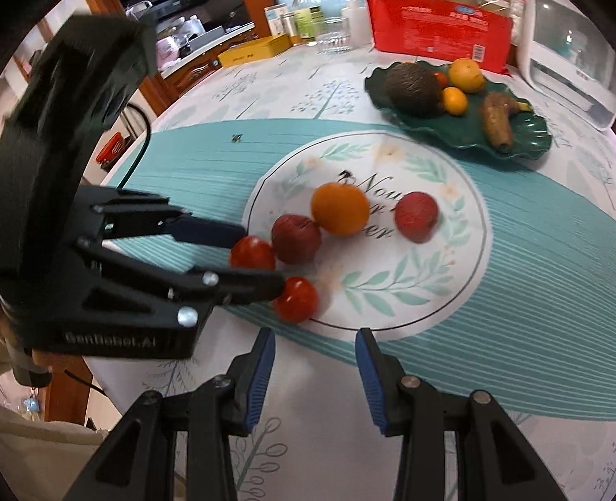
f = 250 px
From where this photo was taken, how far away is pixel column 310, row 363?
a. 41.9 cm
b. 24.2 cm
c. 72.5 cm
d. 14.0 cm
d.
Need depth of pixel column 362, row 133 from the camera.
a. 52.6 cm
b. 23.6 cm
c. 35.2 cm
b.
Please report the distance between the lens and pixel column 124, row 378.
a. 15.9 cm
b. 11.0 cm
a.
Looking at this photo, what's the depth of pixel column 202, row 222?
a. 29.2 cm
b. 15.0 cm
b.
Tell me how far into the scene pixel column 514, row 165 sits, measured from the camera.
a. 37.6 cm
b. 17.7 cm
b.
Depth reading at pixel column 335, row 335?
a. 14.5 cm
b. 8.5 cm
a.
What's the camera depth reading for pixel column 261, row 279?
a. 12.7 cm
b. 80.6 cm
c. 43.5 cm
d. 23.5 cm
a.
